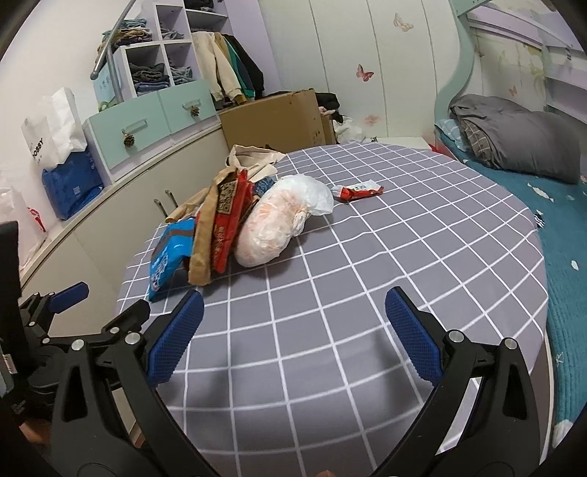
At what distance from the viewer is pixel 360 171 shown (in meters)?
0.344

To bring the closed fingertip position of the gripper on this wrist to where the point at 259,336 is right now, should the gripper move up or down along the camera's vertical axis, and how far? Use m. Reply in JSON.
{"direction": "down", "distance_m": 0.046}

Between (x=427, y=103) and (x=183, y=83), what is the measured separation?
1.580 meters

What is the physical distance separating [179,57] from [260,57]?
0.624m

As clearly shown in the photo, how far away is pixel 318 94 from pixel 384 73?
508 millimetres

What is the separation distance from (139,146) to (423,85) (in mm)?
1722

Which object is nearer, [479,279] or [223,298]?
[479,279]

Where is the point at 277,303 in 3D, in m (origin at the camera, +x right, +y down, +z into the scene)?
(-0.013, 0.063, 0.181)

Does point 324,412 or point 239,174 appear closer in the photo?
point 324,412

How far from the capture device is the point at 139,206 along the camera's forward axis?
0.695 metres

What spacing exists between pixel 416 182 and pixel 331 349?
25.5 centimetres

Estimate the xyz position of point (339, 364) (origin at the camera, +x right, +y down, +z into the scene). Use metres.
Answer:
(0.031, 0.089, 0.127)

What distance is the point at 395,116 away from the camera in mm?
1362

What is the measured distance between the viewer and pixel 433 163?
1.044 feet

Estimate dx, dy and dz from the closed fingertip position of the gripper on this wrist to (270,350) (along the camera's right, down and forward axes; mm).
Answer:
(-17, 52, 17)

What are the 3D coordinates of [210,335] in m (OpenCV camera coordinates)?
(-0.069, 0.090, 0.166)

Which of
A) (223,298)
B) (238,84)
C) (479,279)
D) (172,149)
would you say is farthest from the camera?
(238,84)

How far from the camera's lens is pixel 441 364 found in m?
0.056

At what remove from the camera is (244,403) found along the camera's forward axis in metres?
0.114

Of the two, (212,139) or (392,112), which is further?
(392,112)

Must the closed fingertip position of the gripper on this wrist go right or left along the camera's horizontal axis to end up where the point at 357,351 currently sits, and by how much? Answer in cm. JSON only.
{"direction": "right", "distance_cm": 4.2}

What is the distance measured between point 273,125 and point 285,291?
3.187 feet

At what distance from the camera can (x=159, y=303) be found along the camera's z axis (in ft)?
0.679

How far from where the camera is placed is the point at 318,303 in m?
0.173

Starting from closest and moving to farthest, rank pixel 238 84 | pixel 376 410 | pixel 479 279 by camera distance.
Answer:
pixel 376 410 → pixel 479 279 → pixel 238 84

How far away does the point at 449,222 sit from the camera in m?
0.203

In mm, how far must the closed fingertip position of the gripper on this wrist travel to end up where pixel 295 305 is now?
53
